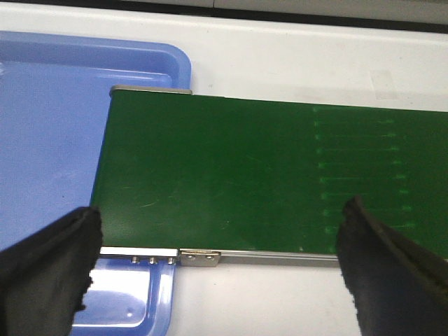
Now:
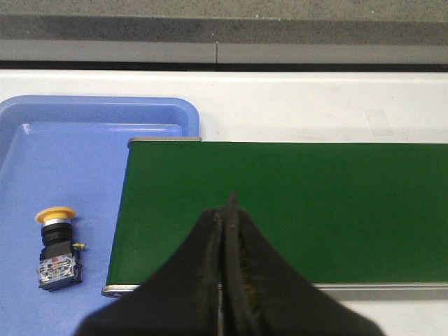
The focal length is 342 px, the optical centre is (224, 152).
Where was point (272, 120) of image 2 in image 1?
[270, 75]
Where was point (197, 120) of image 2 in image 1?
[188, 70]
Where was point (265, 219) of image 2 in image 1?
[254, 182]
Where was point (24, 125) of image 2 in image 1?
out of view
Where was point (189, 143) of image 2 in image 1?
[177, 96]
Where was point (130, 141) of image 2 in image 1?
[112, 89]
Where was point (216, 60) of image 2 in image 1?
[213, 4]
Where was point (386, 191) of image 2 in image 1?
[384, 159]
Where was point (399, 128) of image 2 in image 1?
[404, 92]
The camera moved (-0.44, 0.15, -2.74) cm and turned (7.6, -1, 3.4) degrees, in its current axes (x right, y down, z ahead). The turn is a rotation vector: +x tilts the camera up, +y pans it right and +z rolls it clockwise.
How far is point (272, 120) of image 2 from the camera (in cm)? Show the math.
Match in image 1: (270, 75)
Lens distortion: small
With the camera's turn undone = (270, 75) rotated by (-7.6, 1, -3.4) degrees = (272, 119)
Parallax in y = 119 - 120 = -1 px, too small to triangulate
Depth by eye: about 48.1 cm
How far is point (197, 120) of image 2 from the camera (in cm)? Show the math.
Match in image 1: (188, 70)
Lens distortion: small
With the camera's turn undone = (188, 70) rotated by (-7.6, 1, -3.4) degrees = (191, 119)
Parallax in x = 191 - 197 = -6 px, too small to triangulate
Depth by eye: about 43.8 cm
